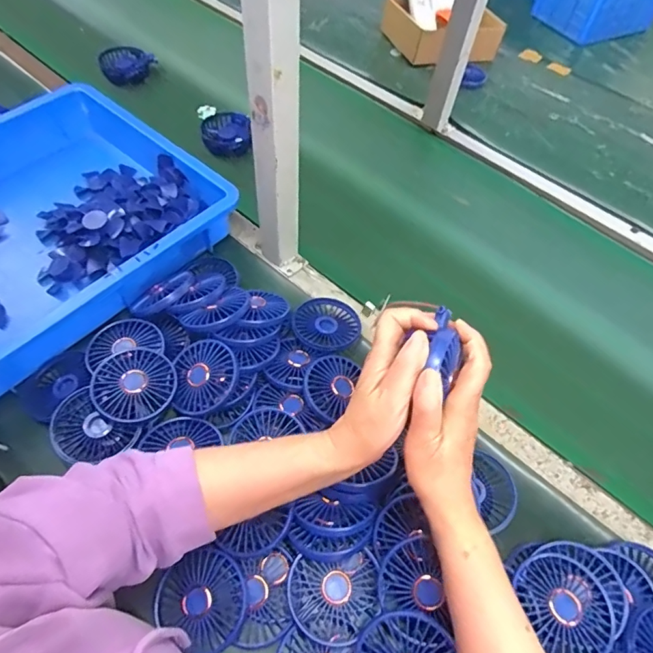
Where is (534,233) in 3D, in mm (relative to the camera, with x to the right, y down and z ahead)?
(330, -147, 752)

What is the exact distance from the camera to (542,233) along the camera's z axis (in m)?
0.749

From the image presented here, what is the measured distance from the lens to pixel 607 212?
30.97 inches

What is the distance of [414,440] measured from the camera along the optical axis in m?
0.362

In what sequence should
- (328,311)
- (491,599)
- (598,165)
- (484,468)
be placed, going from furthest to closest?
(598,165) > (328,311) > (484,468) > (491,599)

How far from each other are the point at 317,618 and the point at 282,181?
1.492 ft

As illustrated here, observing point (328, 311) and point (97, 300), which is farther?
point (328, 311)

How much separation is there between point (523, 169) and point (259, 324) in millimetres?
575

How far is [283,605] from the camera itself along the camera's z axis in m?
0.442

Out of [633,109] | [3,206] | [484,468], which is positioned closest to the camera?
[484,468]

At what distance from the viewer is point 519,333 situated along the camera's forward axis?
737mm

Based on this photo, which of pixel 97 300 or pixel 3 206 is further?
pixel 3 206

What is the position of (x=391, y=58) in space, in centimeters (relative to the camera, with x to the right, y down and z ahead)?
(13.6, -56.2, 99.6)

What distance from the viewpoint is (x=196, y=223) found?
0.601 metres

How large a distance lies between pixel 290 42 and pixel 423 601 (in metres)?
0.514

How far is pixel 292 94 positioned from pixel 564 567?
1.728ft

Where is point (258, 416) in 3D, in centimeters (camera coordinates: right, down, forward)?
(-7.4, 9.7, 51.2)

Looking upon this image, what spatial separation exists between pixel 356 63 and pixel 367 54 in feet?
0.116

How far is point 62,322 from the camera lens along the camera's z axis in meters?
0.519

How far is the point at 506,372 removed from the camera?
741 millimetres

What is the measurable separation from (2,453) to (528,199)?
0.797 metres

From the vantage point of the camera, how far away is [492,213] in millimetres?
765

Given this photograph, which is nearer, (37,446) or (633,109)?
(37,446)
